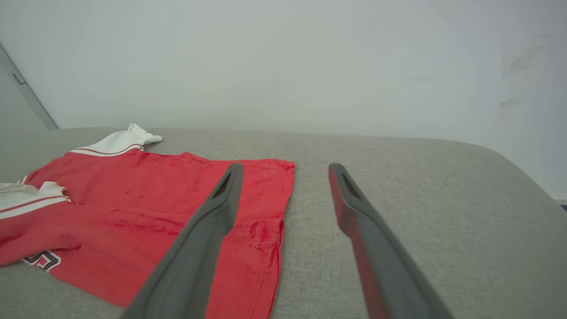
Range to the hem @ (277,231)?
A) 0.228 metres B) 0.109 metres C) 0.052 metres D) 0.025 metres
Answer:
A) 0.228 metres
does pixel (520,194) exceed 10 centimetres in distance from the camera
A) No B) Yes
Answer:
B) Yes
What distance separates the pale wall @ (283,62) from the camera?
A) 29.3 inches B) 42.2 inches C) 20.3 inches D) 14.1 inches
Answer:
C) 20.3 inches
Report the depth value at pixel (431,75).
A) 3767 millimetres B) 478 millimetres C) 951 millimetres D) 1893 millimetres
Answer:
B) 478 millimetres
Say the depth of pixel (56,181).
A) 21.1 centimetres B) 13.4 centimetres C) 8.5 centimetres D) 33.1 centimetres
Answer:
D) 33.1 centimetres
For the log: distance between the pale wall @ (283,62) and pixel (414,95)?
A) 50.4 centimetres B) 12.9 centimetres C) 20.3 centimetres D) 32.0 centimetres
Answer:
D) 32.0 centimetres
